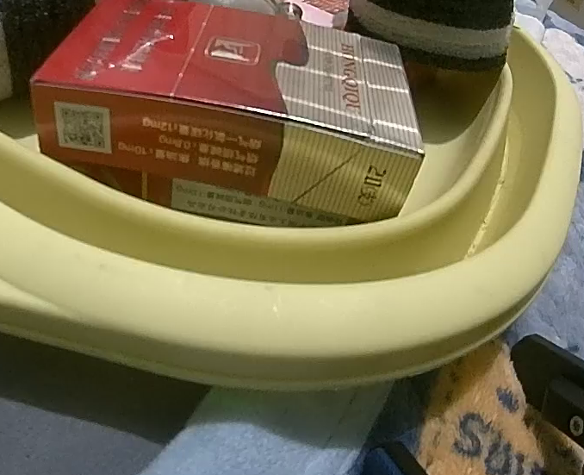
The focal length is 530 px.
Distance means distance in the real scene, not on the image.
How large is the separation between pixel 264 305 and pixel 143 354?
0.89 inches

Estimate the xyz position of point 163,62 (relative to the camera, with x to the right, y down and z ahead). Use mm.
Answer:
(-28, -42, 118)

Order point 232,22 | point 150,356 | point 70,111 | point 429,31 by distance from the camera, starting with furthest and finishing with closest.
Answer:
point 429,31 > point 232,22 > point 70,111 > point 150,356

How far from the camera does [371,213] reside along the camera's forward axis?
4.98 inches

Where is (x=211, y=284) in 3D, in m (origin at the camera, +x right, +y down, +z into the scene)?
(-0.013, 0.008, 0.088)

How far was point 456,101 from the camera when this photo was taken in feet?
0.689

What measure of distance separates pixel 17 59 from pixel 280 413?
121mm

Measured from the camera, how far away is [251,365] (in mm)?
88

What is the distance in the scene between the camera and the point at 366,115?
12.3 centimetres

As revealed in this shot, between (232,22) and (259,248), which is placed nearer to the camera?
(259,248)

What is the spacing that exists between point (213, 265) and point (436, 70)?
5.53 inches

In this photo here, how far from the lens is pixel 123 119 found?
0.112 meters

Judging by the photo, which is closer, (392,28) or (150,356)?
(150,356)

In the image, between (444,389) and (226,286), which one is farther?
(444,389)

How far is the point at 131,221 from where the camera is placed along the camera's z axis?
0.102m

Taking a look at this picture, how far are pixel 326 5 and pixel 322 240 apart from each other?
161mm

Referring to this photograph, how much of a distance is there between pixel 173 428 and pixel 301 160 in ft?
0.215

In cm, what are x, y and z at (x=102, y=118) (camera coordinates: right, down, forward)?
(-4.1, -2.7, 11.1)

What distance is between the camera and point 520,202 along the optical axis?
14.7 cm

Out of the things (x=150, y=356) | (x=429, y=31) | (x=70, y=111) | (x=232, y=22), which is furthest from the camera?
(x=429, y=31)

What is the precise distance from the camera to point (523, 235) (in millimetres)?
121

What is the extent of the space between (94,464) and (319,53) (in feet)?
0.383

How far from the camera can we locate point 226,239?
104 millimetres
